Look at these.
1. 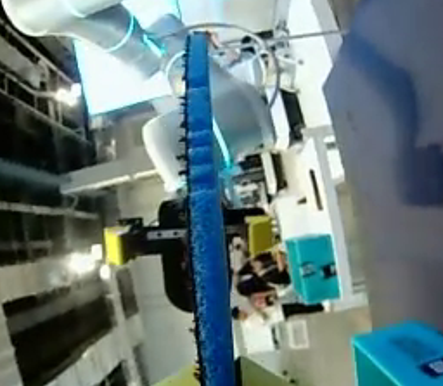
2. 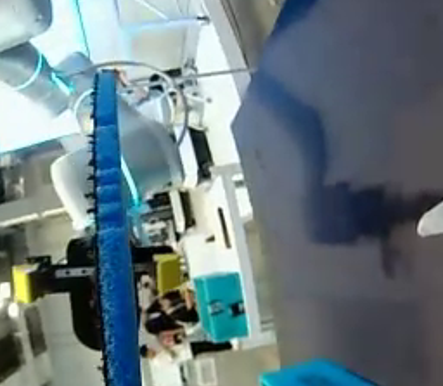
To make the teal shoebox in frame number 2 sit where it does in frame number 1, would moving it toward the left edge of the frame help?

no

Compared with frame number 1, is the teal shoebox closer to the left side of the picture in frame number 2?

yes

